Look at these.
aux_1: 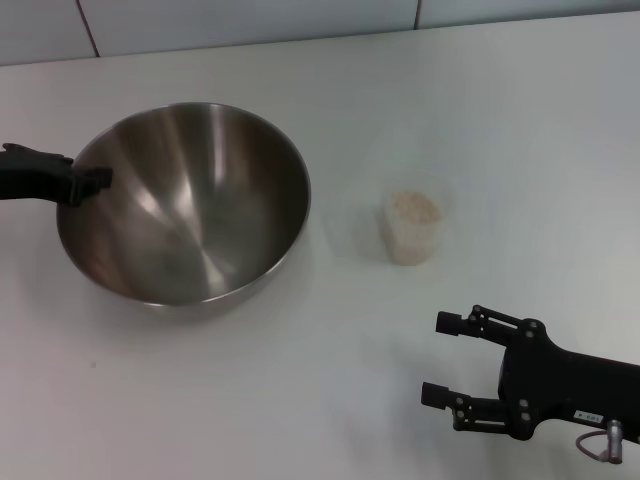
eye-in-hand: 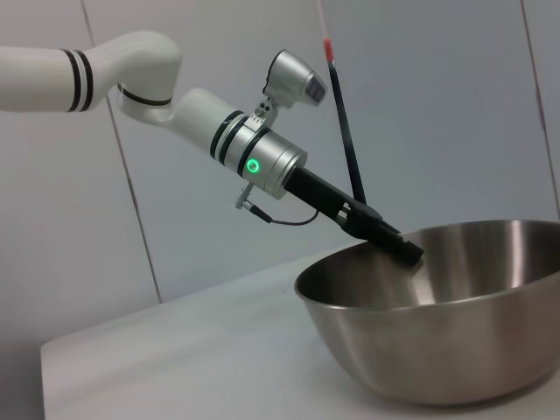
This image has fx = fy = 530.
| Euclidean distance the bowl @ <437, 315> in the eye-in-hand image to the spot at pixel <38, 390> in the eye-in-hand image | 69.1 cm. |
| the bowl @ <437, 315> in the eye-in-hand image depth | 33.0 cm. |
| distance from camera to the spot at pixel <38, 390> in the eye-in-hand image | 79.9 cm. |
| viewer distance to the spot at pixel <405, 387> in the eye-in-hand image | 36.2 cm. |
